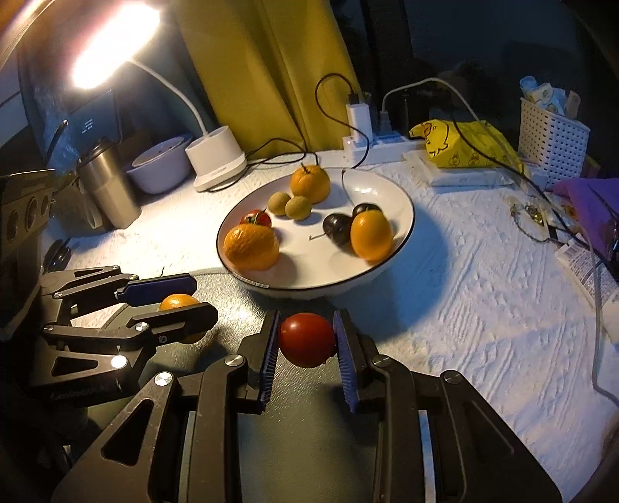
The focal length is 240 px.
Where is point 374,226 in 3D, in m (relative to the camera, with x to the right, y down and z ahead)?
(0.047, -0.018, 0.161)

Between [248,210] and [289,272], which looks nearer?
[289,272]

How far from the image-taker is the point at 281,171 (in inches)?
13.97

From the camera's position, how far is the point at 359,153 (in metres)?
0.30

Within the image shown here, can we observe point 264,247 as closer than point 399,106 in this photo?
Yes

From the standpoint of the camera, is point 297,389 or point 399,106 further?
point 399,106

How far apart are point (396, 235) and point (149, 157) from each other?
0.49m

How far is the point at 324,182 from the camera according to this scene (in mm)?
237

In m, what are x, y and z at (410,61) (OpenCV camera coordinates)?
(0.172, -0.315, 0.269)

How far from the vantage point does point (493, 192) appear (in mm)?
215

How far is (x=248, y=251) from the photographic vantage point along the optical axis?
0.17 m

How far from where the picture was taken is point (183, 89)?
0.980ft

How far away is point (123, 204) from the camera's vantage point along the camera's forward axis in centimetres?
32.2

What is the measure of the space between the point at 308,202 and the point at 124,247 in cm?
29.6

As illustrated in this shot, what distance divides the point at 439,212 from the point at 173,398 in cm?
25.1

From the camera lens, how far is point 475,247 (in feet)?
0.56

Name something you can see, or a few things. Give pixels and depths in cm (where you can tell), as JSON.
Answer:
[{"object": "steel tumbler", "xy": [108, 185], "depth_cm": 28.2}, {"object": "power strip", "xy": [387, 141], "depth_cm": 30.6}, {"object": "lilac bowl", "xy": [163, 166], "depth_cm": 34.6}, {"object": "white fruit bowl", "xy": [316, 261], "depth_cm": 19.4}, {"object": "white textured tablecloth", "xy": [484, 310], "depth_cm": 13.1}, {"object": "white basket", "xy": [553, 139]}]

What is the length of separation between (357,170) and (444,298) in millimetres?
164
